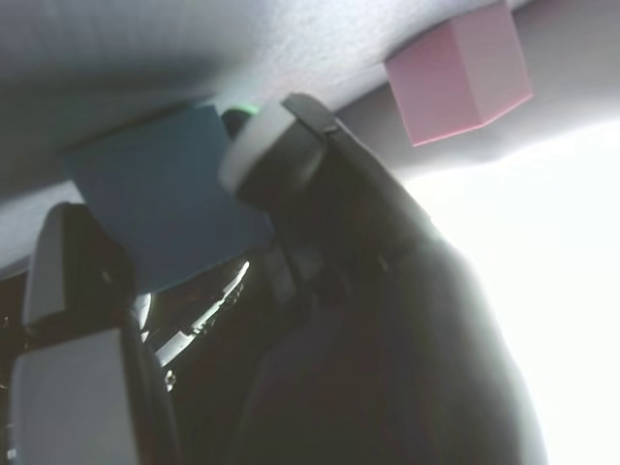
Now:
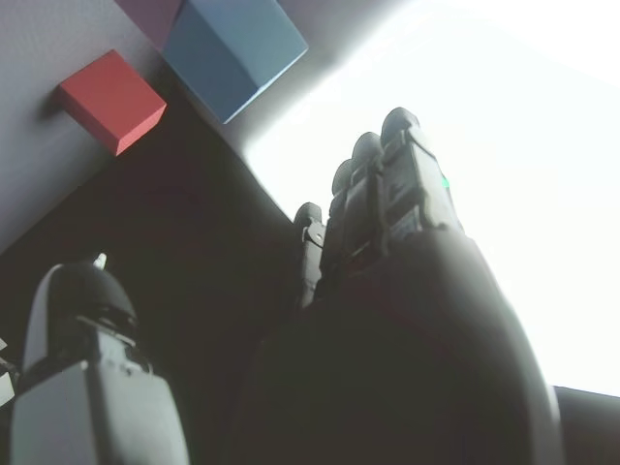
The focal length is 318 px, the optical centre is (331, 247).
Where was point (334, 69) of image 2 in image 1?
[474, 147]
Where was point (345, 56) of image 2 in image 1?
[490, 141]
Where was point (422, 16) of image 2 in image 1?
[576, 132]
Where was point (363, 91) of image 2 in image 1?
[494, 171]
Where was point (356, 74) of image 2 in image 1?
[494, 156]
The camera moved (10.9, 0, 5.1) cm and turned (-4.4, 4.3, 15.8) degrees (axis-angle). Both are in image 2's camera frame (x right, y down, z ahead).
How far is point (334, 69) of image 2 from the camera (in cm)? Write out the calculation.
In image 1: (474, 147)
Lens distortion: small
Corrected for the turn = (474, 147) rotated by (4.4, -4.3, -15.8) degrees = (415, 90)
Disparity in x = 415 - 334 = 81 px
Pixels from centre = 415 - 331 = 84 px
Depth = (focal length · move right - pixels from centre · move ahead) / disparity = (318 · 10.9 - 84 · 5.1) / 81 = (3466.2 - 428.4) / 81 = 3037.8 / 81 = 37.5 cm
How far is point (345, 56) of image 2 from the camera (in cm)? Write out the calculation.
In image 1: (490, 141)
Lens distortion: small
Corrected for the turn = (490, 141) rotated by (4.4, -4.3, -15.8) degrees = (428, 80)
Disparity in x = 428 - 345 = 83 px
Pixels from centre = 428 - 331 = 97 px
Depth = (focal length · move right - pixels from centre · move ahead) / disparity = (318 · 10.9 - 97 · 5.1) / 83 = (3466.2 - 494.7) / 83 = 2971.5 / 83 = 35.8 cm
